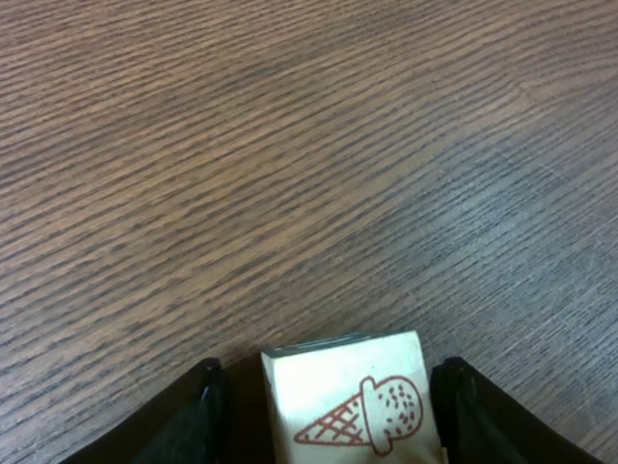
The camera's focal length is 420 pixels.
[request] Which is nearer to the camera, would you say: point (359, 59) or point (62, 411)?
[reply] point (62, 411)
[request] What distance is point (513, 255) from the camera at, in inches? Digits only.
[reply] 4.9
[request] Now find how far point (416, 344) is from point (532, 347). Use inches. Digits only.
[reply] 2.3
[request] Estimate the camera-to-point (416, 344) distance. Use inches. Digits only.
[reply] 3.2
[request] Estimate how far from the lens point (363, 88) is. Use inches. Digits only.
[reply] 5.0
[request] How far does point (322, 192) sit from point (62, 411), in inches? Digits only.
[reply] 3.2
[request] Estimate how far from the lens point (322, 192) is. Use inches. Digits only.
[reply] 4.6
